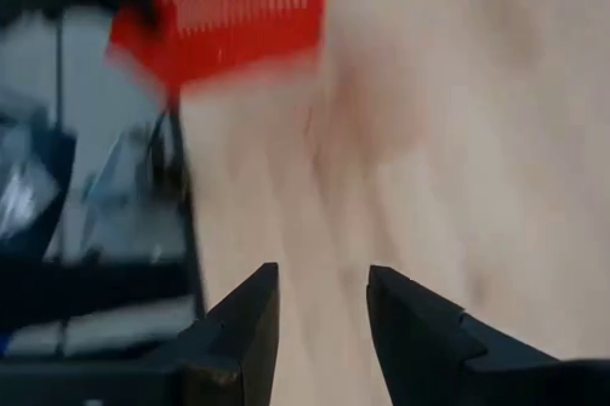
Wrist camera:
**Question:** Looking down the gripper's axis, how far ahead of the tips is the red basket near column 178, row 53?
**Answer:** Approximately 0.235 meters.

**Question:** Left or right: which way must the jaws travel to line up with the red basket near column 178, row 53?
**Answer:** Left.

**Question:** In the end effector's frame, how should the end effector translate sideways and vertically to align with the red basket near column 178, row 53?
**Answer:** Left: 0.099 meters, up: 0.062 meters.

